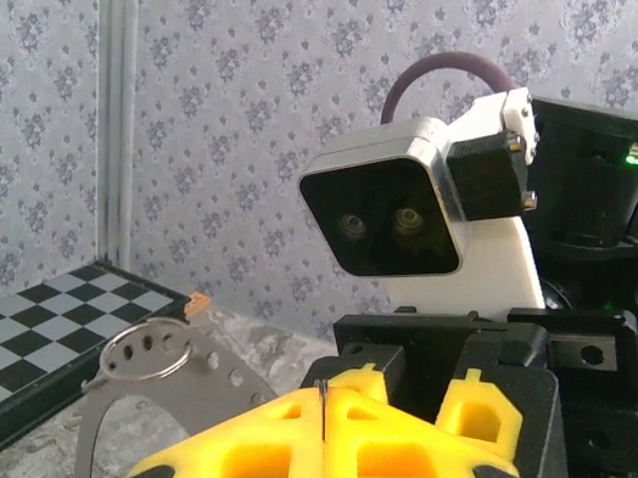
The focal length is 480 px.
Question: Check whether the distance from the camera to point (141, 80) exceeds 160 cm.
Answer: No.

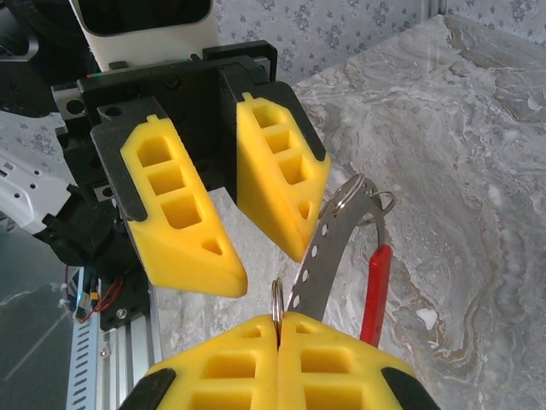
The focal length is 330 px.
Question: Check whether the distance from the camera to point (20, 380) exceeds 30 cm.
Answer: Yes.

